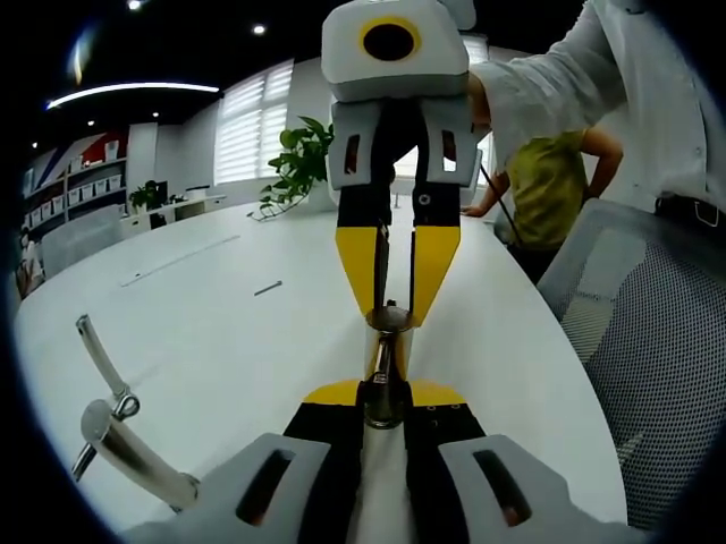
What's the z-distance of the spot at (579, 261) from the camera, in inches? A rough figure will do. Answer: About 9 in.
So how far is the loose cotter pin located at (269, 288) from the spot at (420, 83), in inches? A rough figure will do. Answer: About 9 in.
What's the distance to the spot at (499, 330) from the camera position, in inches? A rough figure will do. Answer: About 8 in.
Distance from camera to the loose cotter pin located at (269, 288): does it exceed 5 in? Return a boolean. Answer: True
